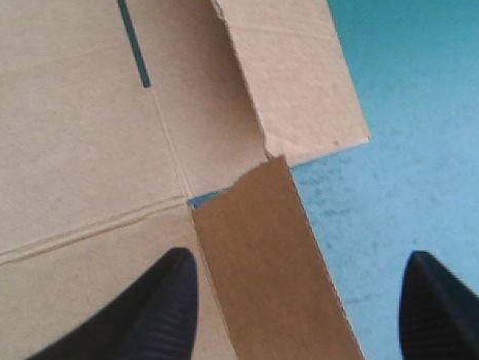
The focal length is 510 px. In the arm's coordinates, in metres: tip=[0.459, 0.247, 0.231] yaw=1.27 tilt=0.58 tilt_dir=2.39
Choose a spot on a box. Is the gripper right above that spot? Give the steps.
Box: at (148, 63)
Going straight down, the gripper lands at: (227, 259)
Offset right in the image: about -0.039 m
Offset up in the image: about 0.093 m
Image right, in the arm's axes = (cos(yaw), sin(yaw)) = (cos(1.27), sin(1.27)) = (0.296, 0.955)
Image up, in the arm's axes = (-sin(yaw), cos(yaw)) = (-0.955, 0.296)
Move = offset right * image right + offset up * image up = -0.039 * (0.296, 0.955) + 0.093 * (-0.955, 0.296) = (-0.100, -0.010) m
Target = tip + move = (0.459, 0.247) + (-0.100, -0.010) = (0.359, 0.237) m
Length of the move = sqrt((-0.100)^2 + (-0.010)^2) = 0.100 m
Lined up (within 0.02 m)? 0.100 >= 0.02, so no
